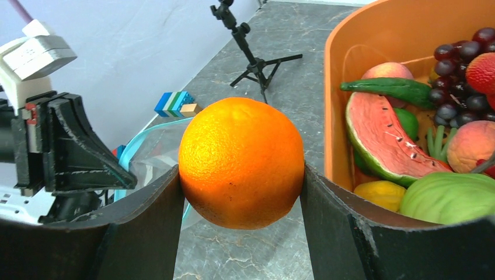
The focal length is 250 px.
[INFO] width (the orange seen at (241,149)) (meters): 0.06
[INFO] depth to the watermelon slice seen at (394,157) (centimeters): 27
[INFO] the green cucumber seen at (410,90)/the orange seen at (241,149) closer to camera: orange
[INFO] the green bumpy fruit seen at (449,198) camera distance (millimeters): 195
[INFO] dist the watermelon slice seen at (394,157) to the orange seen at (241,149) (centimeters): 23
